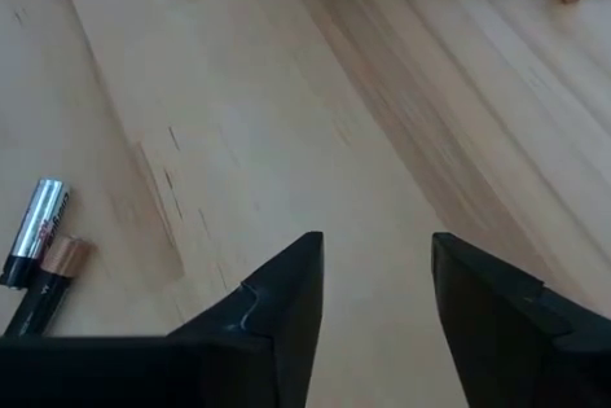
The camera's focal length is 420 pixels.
[request] How long is the battery at (x=51, y=194) physically in millimeters? Roughly is fine. Just the number.
[reply] 49
[request] Looking at this photo, what's the depth of the battery at (x=51, y=194) in millimeters? Roughly is fine. Just the number.
[reply] 191
